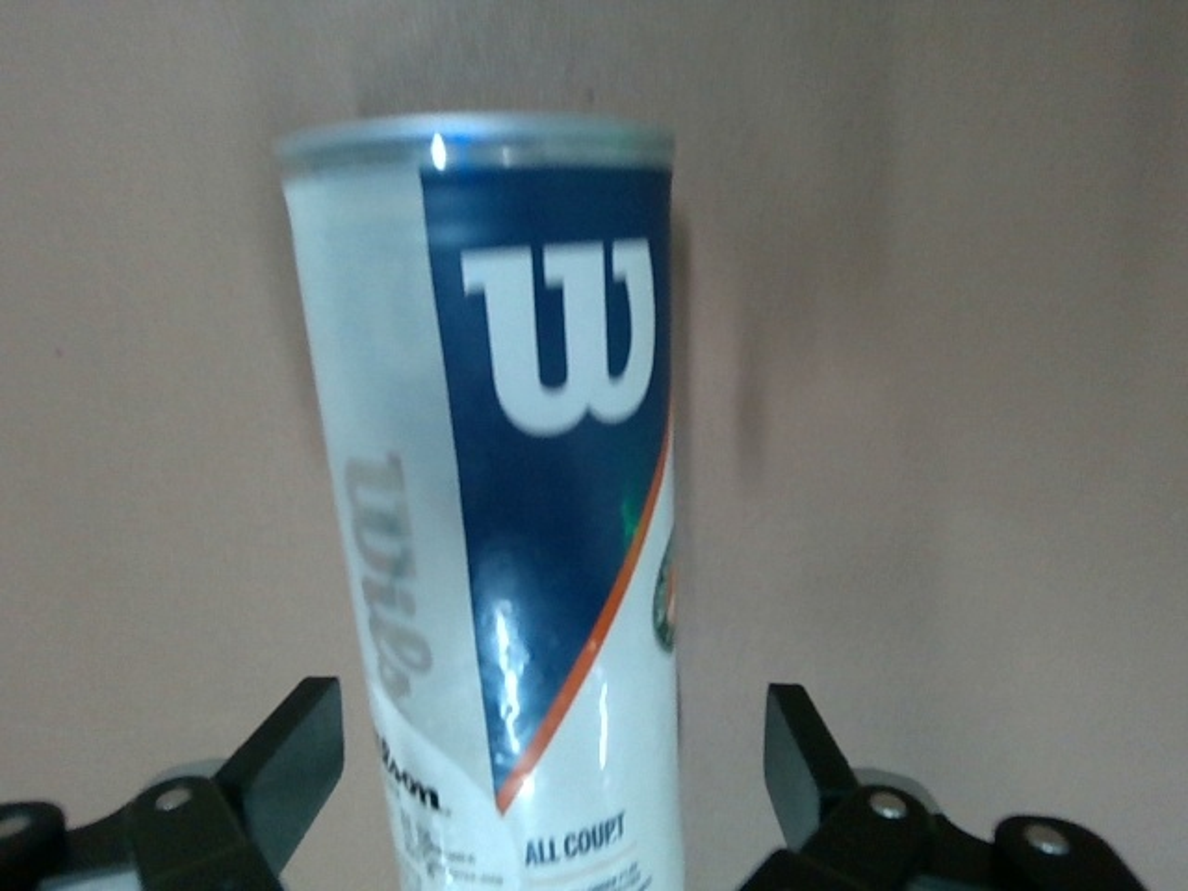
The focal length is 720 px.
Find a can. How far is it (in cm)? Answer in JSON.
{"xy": [479, 255], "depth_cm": 11.5}
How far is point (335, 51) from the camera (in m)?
0.169
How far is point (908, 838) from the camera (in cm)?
9.9
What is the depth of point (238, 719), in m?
0.224
